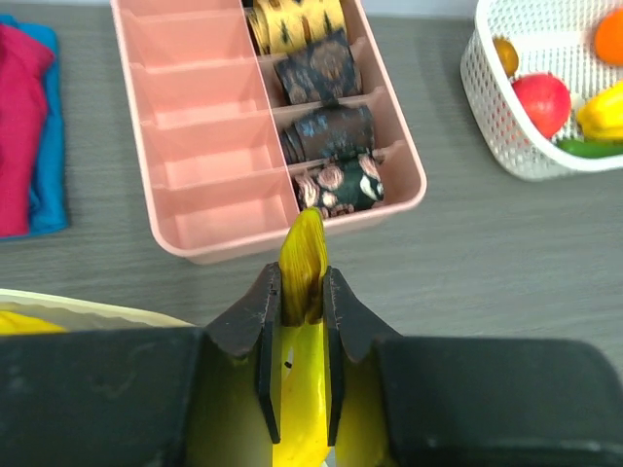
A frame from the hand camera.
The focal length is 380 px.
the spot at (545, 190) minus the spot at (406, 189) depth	0.107 m
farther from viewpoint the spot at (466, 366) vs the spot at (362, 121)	the spot at (362, 121)
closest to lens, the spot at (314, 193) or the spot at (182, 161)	the spot at (314, 193)
